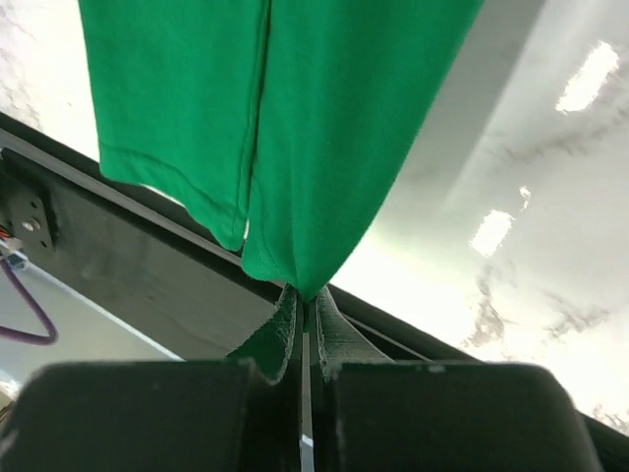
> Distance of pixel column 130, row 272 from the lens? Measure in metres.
Estimated at 0.292 m.
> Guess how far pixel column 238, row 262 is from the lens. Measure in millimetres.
Approximately 243 mm.
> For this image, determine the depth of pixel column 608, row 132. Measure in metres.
Somewhere near 0.124 m.
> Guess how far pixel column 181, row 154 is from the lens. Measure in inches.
Maybe 7.9 in.
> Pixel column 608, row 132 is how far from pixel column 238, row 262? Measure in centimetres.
About 19.3 cm.
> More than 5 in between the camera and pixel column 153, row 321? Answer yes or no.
yes
